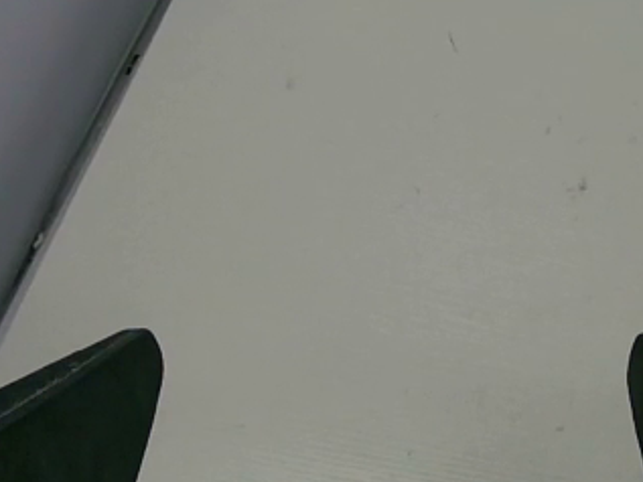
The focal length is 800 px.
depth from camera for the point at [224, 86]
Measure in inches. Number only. 20.0
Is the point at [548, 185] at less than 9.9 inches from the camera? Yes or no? No
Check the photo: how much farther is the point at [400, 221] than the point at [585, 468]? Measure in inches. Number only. 3.2
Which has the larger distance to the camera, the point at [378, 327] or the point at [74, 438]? point at [378, 327]
